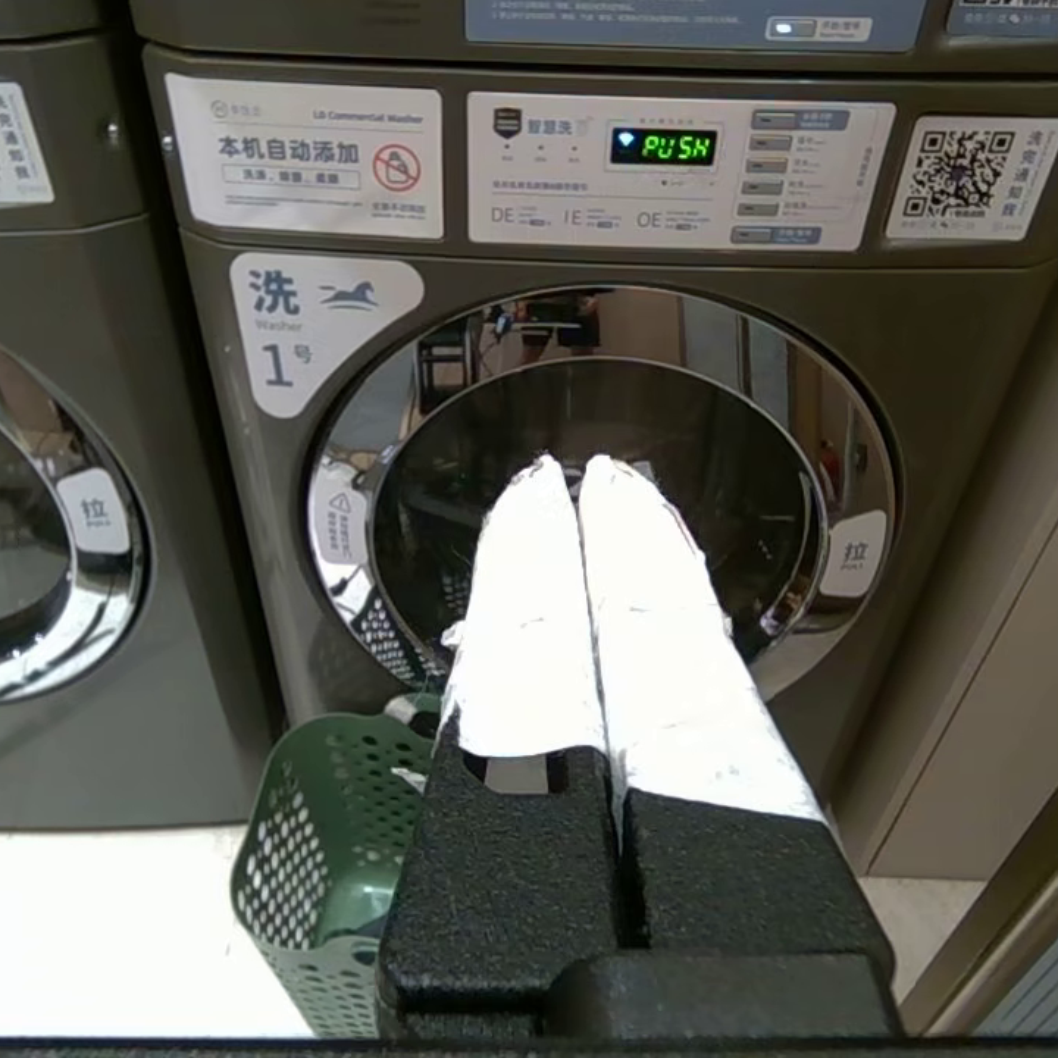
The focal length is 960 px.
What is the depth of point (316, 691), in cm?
106.3
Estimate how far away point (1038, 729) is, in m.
1.028
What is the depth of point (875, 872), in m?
1.234
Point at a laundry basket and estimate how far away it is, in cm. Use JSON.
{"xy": [338, 798], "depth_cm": 113.4}
